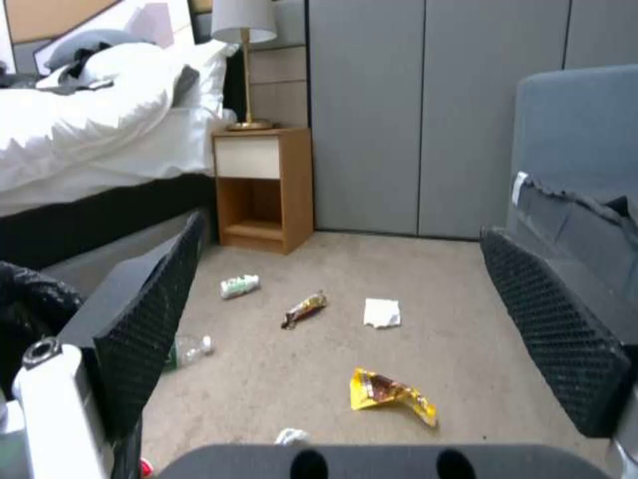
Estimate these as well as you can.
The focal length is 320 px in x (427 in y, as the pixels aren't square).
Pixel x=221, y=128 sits 1.55 meters from the camera.
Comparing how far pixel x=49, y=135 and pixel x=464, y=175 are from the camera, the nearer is pixel x=49, y=135.
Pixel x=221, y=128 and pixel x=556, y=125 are 1.41 meters apart.
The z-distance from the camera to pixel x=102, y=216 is 1.04 meters.
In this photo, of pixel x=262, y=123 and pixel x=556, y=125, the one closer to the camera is pixel x=556, y=125.
